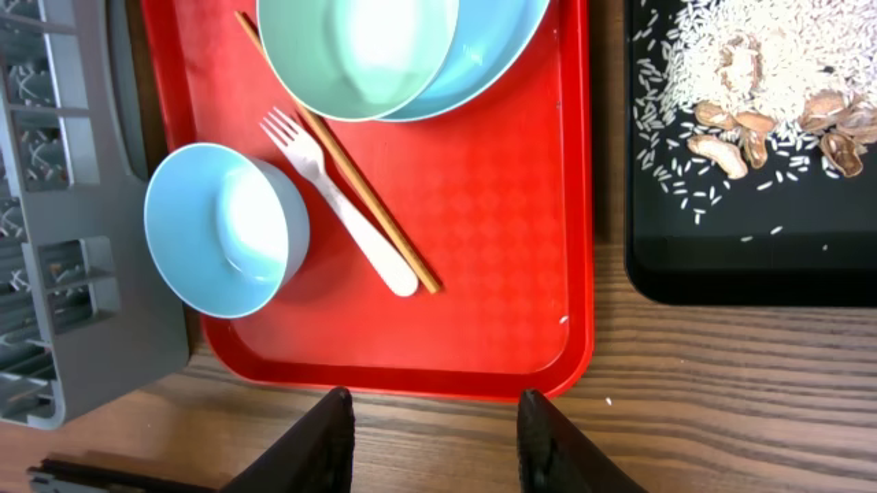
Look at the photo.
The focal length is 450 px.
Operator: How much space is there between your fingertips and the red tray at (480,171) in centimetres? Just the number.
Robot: 21.1
